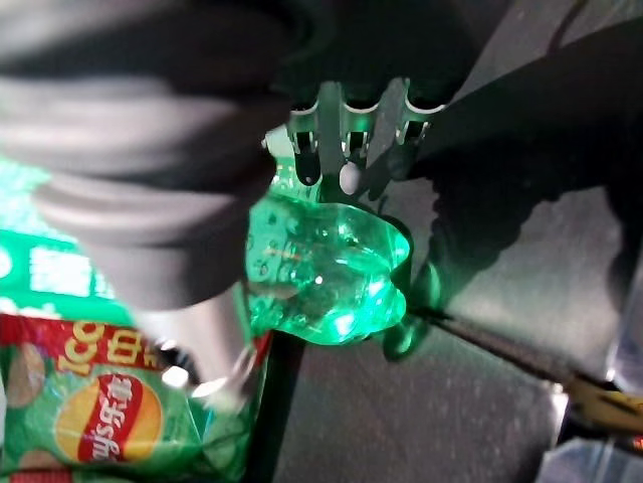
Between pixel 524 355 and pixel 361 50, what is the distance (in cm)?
10.6

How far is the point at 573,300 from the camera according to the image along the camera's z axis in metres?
0.099

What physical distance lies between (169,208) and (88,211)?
0.014 m

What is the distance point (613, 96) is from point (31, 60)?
149 mm

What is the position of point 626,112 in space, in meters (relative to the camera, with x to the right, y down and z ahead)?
(0.099, -0.045, 0.097)

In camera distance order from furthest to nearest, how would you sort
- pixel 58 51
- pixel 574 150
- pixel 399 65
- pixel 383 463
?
pixel 383 463 > pixel 574 150 > pixel 399 65 > pixel 58 51

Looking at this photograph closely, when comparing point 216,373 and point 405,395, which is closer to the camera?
point 216,373

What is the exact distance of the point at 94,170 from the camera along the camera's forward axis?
0.050 meters

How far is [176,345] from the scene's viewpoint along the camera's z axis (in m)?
0.080

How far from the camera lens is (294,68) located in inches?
2.83

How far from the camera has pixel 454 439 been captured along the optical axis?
0.392ft

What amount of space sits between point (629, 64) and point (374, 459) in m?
0.179

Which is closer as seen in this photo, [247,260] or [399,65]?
[399,65]

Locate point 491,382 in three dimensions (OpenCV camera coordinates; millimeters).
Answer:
(66, 44, 112)

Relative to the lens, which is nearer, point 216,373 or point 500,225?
point 216,373

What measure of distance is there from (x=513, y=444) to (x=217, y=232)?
0.115 m

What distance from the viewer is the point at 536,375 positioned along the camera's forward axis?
103mm

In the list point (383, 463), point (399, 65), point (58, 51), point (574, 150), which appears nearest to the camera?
point (58, 51)

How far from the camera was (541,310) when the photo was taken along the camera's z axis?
105 millimetres

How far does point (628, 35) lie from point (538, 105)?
1.21 inches

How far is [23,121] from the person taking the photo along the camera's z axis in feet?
0.151

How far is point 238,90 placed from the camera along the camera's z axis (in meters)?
0.051

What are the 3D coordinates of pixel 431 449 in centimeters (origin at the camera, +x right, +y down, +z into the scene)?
(5.0, 7.6, 12.6)
